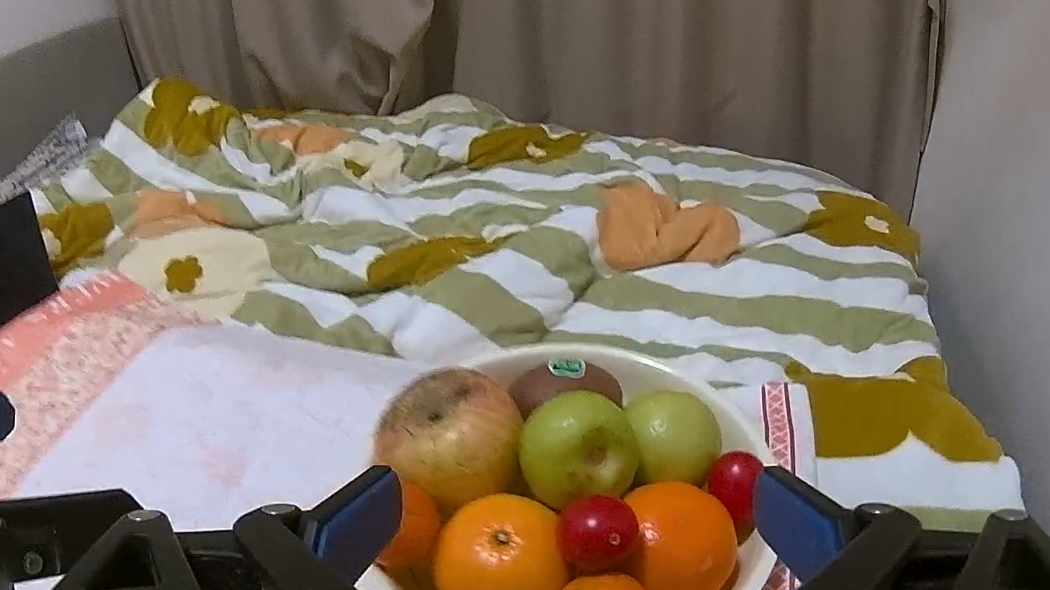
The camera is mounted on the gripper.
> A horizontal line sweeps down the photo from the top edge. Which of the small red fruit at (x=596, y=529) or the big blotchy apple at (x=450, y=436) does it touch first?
The big blotchy apple.
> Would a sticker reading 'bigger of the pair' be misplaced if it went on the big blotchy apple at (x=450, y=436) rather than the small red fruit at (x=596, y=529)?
No.
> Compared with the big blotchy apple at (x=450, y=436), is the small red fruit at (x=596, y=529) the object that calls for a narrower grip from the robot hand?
Yes.
